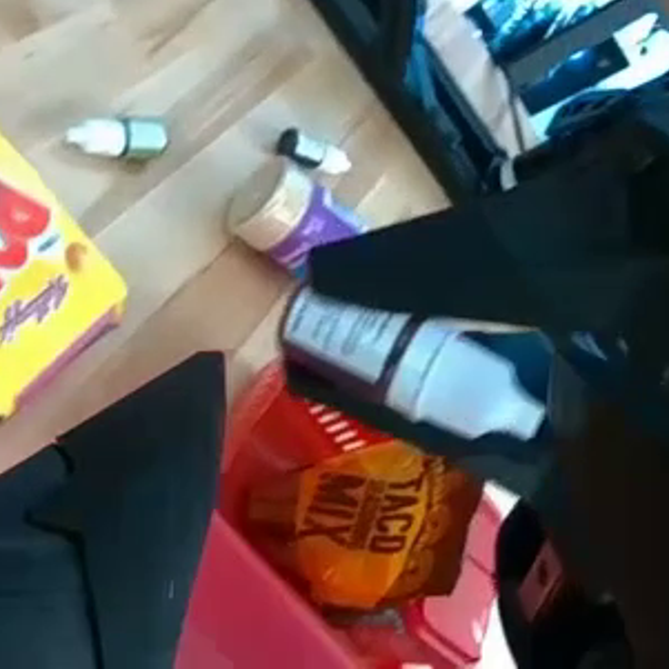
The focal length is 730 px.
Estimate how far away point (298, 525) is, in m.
0.31
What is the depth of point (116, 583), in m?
0.07
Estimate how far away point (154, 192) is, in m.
0.36
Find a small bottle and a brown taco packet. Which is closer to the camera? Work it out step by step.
Small bottle: at (396, 356), depth ≈ 12.7 cm
Brown taco packet: at (356, 523), depth ≈ 29.7 cm
Compare the depths: 12.7 < 29.7
Closer: small bottle
